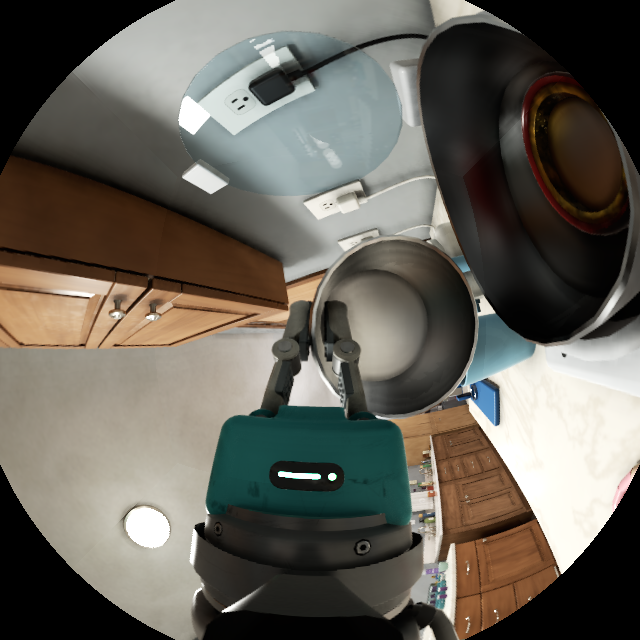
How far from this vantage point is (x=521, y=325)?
67 millimetres

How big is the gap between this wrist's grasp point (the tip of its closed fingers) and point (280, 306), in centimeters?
44.9

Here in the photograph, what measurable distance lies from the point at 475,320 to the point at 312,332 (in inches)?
3.90

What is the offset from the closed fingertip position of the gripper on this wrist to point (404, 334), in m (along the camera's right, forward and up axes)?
(0.071, 0.044, -0.010)

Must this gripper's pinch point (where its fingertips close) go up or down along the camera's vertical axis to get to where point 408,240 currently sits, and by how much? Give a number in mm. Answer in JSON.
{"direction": "up", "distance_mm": 46}

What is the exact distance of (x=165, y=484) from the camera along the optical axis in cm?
78.9

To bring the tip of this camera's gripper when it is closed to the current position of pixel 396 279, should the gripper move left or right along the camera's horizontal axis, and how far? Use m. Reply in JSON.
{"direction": "right", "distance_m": 0.064}

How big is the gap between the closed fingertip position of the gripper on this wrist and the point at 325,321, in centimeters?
0.7

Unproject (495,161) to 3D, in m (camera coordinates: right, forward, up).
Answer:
(0.125, 0.082, 0.112)

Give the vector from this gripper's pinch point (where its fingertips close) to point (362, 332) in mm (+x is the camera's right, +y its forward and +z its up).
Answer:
(35, 44, -8)

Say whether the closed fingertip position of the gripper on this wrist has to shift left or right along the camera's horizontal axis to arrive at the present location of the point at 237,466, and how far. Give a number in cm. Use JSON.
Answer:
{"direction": "left", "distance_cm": 2.1}

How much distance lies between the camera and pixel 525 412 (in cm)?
17.8

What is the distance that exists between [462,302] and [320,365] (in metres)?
0.10

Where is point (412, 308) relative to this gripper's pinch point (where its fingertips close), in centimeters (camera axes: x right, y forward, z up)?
(7.8, 4.4, 1.1)

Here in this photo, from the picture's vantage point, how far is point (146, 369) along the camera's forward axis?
3.237ft

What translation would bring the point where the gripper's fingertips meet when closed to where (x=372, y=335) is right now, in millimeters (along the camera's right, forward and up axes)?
(43, 44, -11)

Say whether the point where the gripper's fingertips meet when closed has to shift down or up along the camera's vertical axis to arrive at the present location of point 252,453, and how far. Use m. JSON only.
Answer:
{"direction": "down", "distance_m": 0.035}

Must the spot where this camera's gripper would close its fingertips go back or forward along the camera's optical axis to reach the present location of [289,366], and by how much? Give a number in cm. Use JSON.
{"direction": "back", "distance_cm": 3.2}

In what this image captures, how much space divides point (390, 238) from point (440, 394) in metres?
0.10

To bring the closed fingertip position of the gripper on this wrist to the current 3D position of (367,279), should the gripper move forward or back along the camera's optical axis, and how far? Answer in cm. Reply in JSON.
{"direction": "forward", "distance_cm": 4.4}
